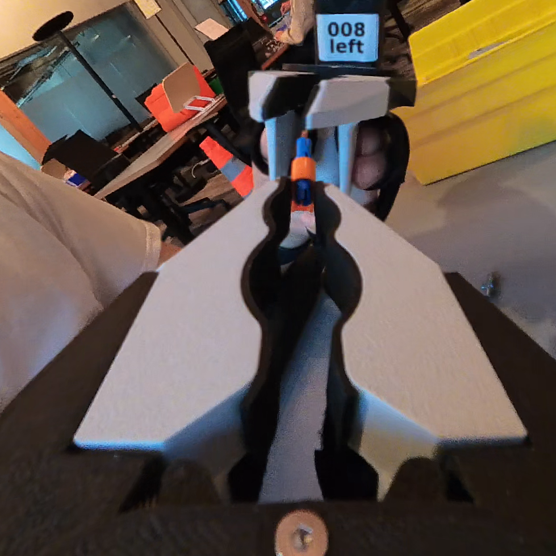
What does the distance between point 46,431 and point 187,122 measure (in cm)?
327.1

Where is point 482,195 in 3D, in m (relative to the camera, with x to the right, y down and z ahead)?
(0.177, -0.075, 0.379)

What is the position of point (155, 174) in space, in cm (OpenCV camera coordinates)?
(-75.1, -67.3, 281.6)

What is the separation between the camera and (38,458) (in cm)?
6.8

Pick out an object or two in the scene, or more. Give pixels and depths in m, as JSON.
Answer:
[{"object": "grey table", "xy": [502, 207], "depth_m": 0.351}]

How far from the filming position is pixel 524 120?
36.0cm

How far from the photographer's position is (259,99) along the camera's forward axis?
0.173 m

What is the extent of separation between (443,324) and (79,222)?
407mm

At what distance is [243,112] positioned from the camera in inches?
96.85

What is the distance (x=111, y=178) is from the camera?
3148mm

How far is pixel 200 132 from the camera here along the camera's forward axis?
2.708m

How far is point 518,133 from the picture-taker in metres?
0.372

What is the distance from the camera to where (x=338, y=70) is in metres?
0.247
